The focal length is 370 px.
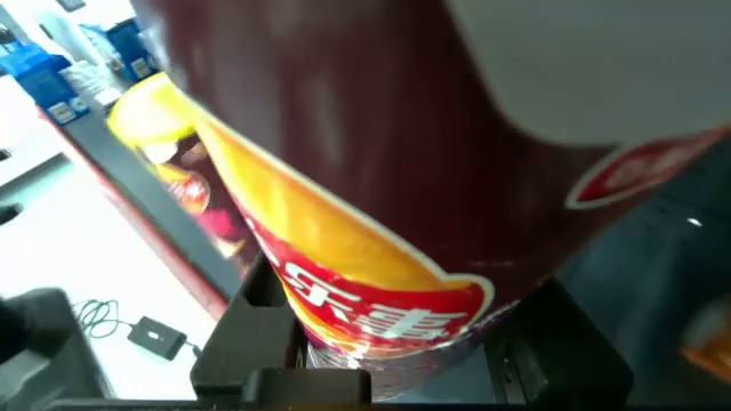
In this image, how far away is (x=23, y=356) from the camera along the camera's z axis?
19.73 inches

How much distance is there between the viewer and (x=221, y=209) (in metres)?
0.290

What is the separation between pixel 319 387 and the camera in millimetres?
68

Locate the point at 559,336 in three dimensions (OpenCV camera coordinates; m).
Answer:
(0.041, 0.028, 0.078)

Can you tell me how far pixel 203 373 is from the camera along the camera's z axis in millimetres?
74

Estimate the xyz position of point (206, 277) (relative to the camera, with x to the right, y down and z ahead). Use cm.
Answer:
(-17.3, 8.0, 40.7)

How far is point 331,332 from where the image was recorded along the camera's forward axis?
0.075 metres

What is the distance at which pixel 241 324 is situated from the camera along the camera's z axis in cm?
8.4

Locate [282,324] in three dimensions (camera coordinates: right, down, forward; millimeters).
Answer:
(-18, 27, 85)

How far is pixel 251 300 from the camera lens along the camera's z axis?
0.091 meters

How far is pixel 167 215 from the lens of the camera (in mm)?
478

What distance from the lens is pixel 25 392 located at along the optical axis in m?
0.474
